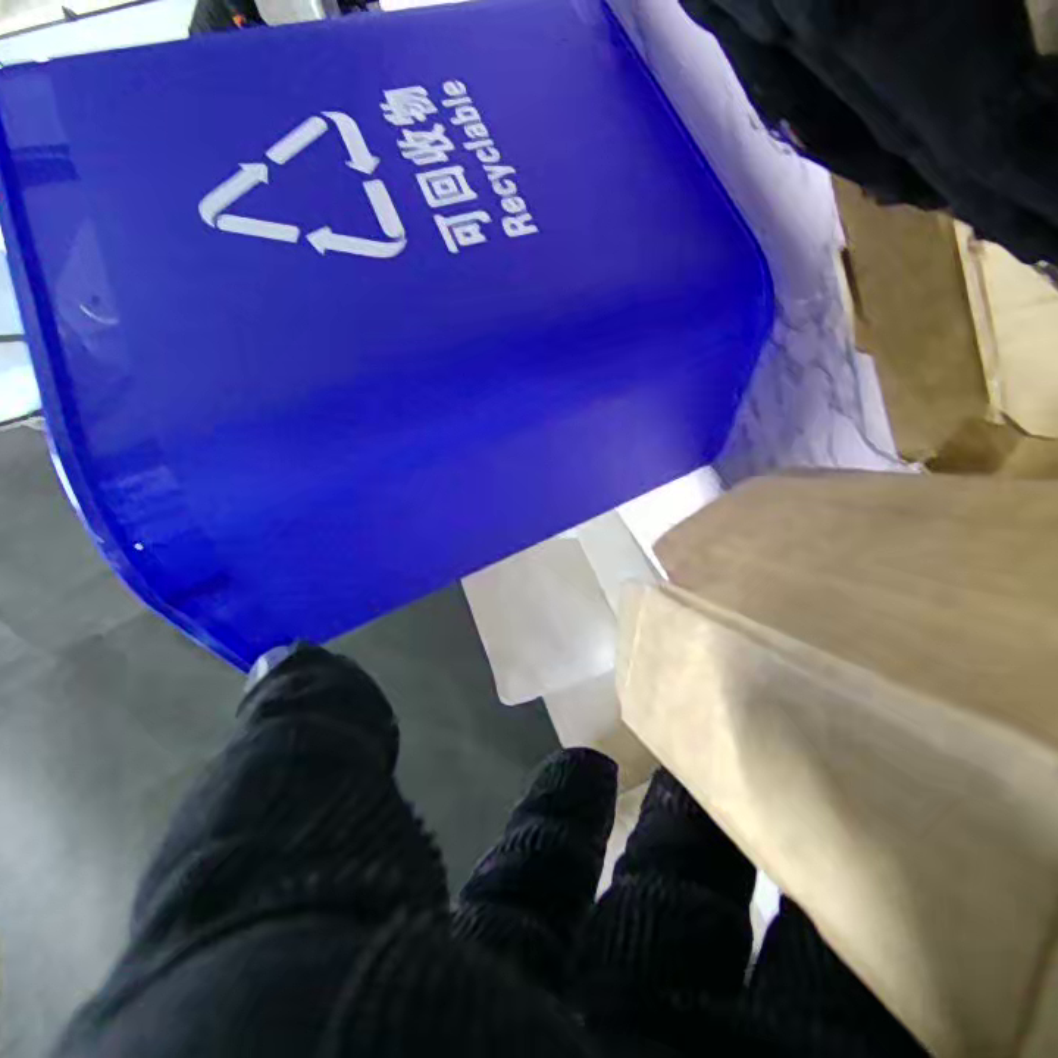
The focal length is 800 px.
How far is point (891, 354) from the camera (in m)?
0.225
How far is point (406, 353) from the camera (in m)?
0.267
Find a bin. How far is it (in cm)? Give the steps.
Pixel: (359, 337)
Edges: (35, 375), (734, 202)
Size in pixels = √((734 − 35)² + (375 − 202)²) = 720 px
Physical size ≈ 24.7 cm
Distance = focal length × physical size ÷ size in pixels = 800 × 24.7 ÷ 720 = 27.4 cm
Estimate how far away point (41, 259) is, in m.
0.260
